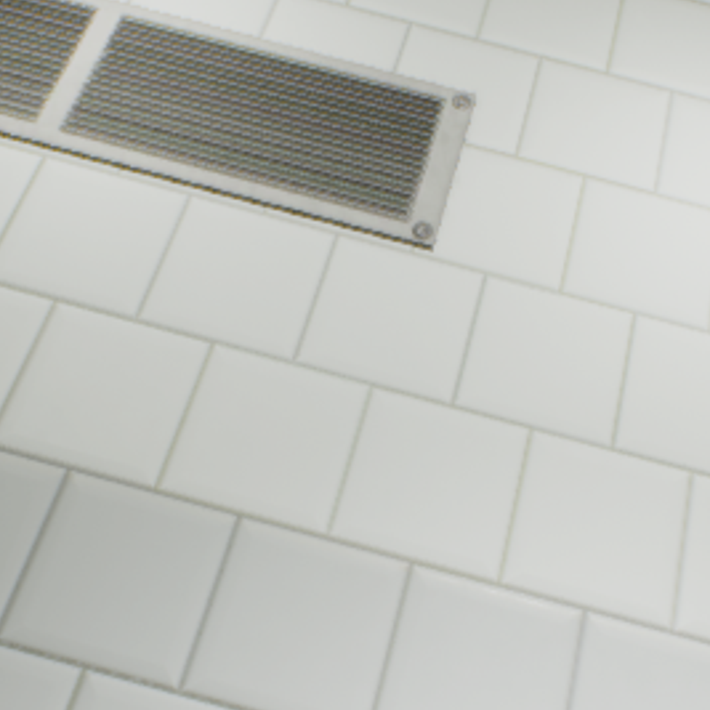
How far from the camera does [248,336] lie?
1.33 metres

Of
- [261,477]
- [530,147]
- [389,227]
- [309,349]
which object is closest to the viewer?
[261,477]

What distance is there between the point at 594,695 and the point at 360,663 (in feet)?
1.04

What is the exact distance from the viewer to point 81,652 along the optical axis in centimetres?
109

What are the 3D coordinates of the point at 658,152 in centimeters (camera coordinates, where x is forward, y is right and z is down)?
(154, 54, -35)

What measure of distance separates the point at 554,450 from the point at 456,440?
0.49ft

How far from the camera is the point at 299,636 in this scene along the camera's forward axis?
111cm

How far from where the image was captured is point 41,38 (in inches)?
62.1

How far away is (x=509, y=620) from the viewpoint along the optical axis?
1129mm

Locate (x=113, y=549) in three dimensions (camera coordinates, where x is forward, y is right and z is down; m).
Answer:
(1.16, -0.33, 0.27)

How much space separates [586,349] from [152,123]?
81cm

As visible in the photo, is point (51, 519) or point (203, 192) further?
point (203, 192)

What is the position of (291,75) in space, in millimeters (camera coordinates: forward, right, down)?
(1565, -108, -480)

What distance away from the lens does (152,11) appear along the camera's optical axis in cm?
162

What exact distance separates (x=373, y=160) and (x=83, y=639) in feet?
2.90

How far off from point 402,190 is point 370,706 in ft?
2.71

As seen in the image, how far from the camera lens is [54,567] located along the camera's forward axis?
3.75ft

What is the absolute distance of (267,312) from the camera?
4.43 feet

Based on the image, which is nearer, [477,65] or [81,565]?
[81,565]

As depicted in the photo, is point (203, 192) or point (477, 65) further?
point (477, 65)

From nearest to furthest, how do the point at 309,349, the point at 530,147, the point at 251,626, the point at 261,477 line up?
the point at 251,626
the point at 261,477
the point at 309,349
the point at 530,147

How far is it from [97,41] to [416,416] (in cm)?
89

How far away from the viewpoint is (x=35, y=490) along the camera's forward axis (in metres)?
1.20
